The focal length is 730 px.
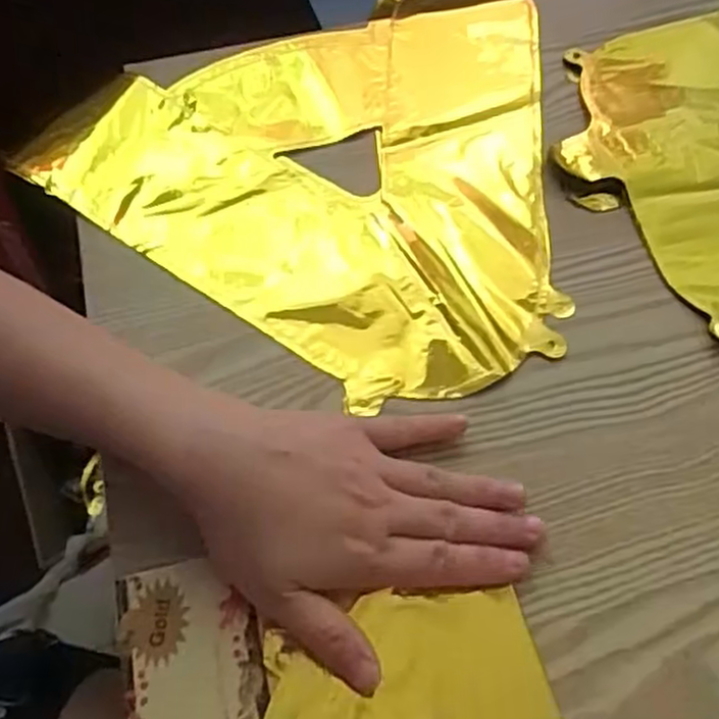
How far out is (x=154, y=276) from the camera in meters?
0.411

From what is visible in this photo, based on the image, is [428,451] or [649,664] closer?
[649,664]

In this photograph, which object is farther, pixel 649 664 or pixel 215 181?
pixel 215 181

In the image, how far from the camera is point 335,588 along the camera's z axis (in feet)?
1.049

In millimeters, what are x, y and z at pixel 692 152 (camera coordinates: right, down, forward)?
(213, -136, 457)

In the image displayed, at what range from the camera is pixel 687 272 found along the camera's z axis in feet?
1.350

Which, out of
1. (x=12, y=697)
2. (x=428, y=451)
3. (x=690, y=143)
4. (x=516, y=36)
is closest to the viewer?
(x=428, y=451)

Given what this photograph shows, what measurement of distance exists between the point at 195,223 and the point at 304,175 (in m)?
0.074

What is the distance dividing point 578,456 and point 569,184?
0.576 feet

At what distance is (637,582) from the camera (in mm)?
337

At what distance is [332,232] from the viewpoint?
42.2 centimetres

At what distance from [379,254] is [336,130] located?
10.7 centimetres

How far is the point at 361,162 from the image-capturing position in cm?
45.3

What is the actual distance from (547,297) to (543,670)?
0.185m

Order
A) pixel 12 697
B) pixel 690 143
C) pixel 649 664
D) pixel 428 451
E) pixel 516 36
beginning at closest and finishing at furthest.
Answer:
pixel 649 664
pixel 428 451
pixel 12 697
pixel 690 143
pixel 516 36

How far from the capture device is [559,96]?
1.597 ft

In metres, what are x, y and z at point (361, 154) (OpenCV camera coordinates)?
(0.001, -0.135, 0.456)

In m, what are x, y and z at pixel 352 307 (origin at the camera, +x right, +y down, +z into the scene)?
(-0.004, -0.032, 0.399)

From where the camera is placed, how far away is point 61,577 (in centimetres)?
65.8

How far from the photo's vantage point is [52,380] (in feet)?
1.021

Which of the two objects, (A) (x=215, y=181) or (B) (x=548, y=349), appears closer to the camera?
(B) (x=548, y=349)

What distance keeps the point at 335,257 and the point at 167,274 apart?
0.310 feet

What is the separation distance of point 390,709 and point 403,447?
107 millimetres
